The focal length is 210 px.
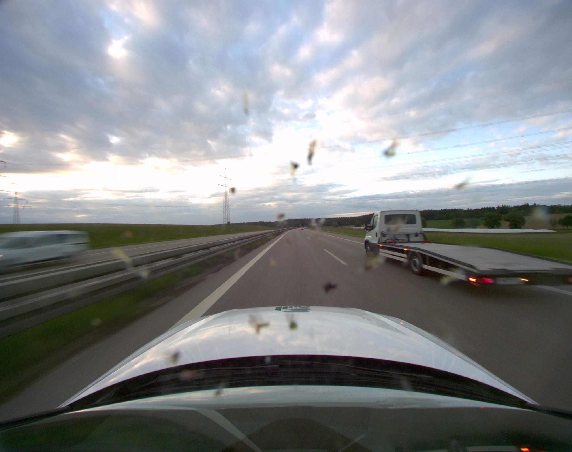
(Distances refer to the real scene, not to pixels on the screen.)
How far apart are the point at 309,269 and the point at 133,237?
3208cm

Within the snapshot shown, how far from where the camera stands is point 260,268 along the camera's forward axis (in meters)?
7.78

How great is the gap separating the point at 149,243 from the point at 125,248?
568 centimetres

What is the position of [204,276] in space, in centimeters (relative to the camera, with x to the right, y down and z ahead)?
(-265, 159, 664)

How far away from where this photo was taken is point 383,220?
28.9 feet

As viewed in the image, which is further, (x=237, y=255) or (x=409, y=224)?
(x=237, y=255)

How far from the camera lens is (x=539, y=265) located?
400 cm

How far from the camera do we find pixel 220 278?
635 centimetres

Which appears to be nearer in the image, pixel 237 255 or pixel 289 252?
pixel 237 255

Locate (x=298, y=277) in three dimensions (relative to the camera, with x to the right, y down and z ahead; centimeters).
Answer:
(27, 154, 638)

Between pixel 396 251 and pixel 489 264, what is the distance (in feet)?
13.5

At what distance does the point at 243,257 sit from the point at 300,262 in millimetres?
3394

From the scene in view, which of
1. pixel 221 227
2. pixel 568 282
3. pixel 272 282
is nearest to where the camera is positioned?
pixel 568 282

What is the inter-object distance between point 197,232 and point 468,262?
2030 inches

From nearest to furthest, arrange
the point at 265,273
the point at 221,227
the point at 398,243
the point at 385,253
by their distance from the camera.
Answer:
the point at 265,273, the point at 398,243, the point at 385,253, the point at 221,227

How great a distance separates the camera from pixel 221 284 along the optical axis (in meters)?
5.64

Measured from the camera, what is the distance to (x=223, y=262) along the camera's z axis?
9.08m

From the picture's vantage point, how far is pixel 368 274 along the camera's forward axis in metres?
6.61

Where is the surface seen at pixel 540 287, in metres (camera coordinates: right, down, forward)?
(3.68, 0.91, 3.14)

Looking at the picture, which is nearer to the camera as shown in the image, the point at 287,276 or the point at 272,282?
the point at 272,282

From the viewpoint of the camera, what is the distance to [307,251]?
1272 centimetres

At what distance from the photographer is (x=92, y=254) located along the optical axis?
12.7 metres

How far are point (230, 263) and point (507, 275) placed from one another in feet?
26.9
